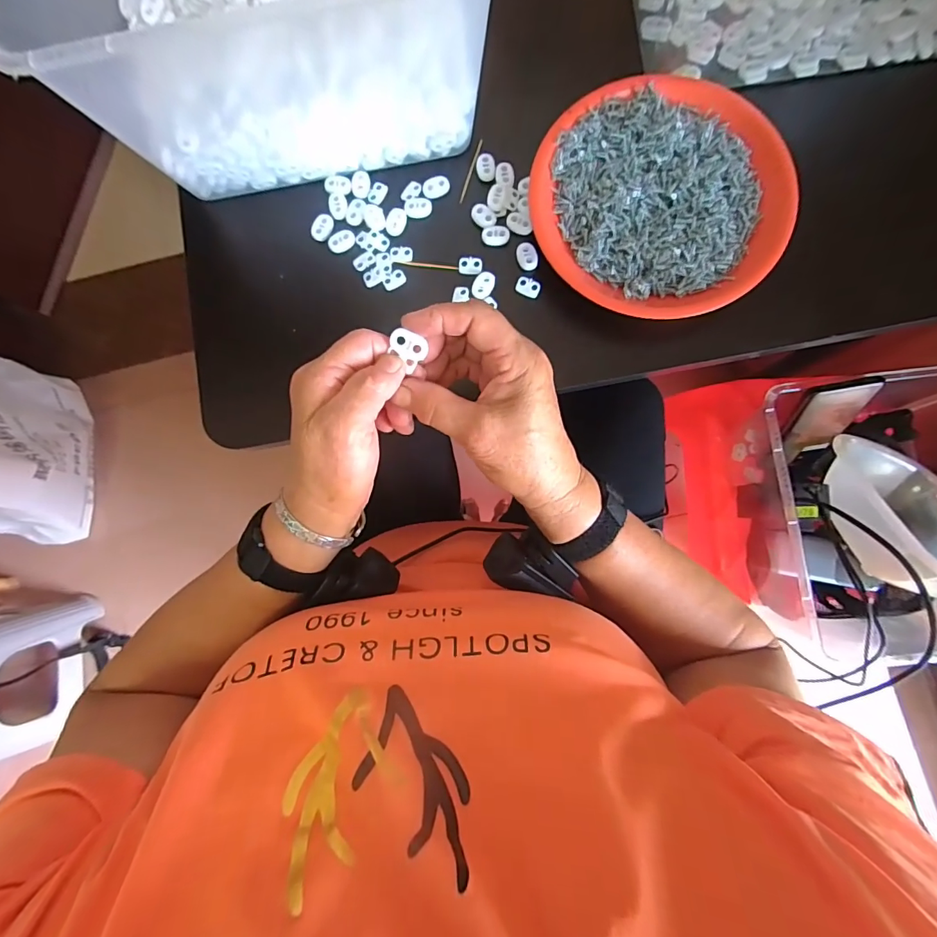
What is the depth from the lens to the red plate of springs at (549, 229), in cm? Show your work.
Edges: (527, 196), (798, 196)
Actual size across the view ≈ 21.2 cm
Apparent size = 798 - 527 = 271 px
Focal length ≈ 440 px
Depth = focal length × actual size / apparent size = 440 × 21.2 / 271 = 34.4 cm
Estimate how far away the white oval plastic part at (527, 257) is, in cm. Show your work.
Edges: (527, 242), (527, 271)
Actual size across the view ≈ 2.4 cm
Apparent size = 271 - 242 = 29 px
Depth = focal length × actual size / apparent size = 440 × 2.4 / 29 = 36.4 cm
